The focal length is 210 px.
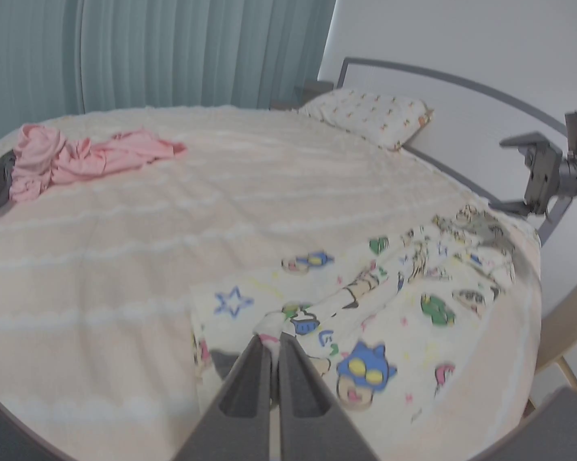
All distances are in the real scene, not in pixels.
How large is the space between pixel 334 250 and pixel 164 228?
200 millimetres

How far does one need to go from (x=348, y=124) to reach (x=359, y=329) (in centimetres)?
101.2

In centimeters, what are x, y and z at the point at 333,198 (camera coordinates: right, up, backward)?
(7.7, 5.5, -35.5)

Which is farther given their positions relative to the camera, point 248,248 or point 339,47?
point 339,47

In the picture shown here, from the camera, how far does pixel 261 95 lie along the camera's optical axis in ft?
4.635

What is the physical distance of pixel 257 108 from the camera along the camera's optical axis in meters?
1.452

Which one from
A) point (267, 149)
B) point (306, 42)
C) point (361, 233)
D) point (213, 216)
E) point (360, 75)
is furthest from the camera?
point (306, 42)

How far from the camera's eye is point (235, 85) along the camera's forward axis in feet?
3.990

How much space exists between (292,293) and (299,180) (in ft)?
0.894

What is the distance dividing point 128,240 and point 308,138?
0.646 metres

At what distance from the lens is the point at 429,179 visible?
64.9cm

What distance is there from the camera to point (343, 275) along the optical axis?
176 mm

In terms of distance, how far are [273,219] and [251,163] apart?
7.55 inches

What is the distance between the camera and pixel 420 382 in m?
0.124

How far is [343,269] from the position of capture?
0.601ft

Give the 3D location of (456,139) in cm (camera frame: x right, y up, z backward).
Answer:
(78.8, 41.5, -77.6)

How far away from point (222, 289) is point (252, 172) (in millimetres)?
276

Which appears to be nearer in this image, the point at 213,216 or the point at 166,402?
the point at 166,402

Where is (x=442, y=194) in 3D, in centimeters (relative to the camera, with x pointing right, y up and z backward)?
(46.7, 10.5, -55.1)

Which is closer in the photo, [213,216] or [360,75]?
[213,216]

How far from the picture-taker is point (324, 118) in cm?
103.9

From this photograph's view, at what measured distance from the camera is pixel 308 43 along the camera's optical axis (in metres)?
1.281

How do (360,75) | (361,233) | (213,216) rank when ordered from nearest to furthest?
(213,216) < (361,233) < (360,75)
